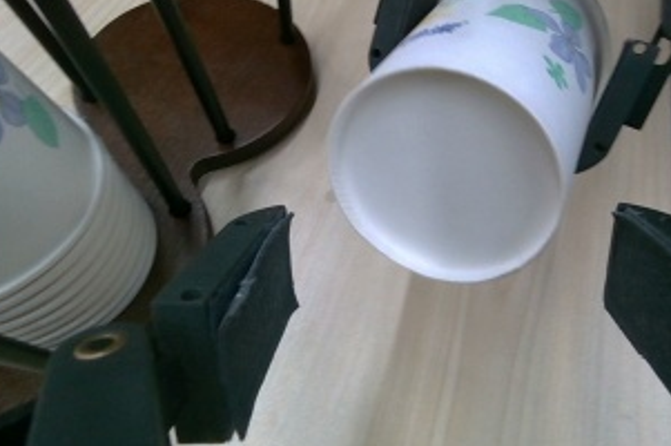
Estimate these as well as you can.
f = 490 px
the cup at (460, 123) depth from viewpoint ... 0.098 m
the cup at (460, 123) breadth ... 0.047 m
